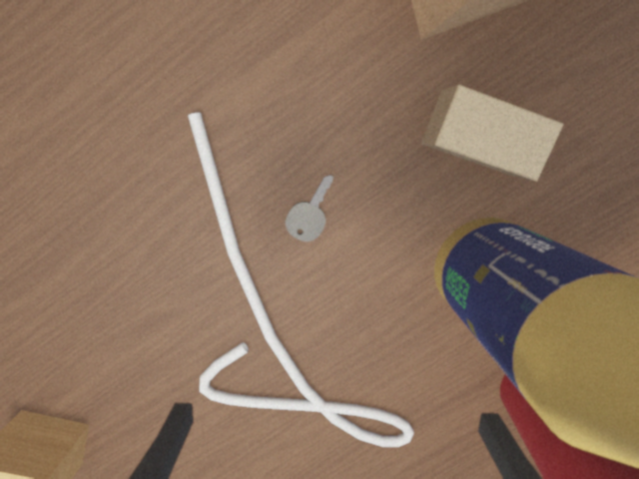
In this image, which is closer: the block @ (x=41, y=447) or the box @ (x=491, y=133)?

It's the box.

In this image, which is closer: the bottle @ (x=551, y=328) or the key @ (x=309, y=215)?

It's the bottle.

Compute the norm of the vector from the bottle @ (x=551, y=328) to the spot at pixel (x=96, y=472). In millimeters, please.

I get 318 millimeters.

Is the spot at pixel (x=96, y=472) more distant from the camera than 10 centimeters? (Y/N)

Y

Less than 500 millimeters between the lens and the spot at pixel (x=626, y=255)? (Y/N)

Y

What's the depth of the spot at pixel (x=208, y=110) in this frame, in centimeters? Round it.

Looks like 23 centimeters.

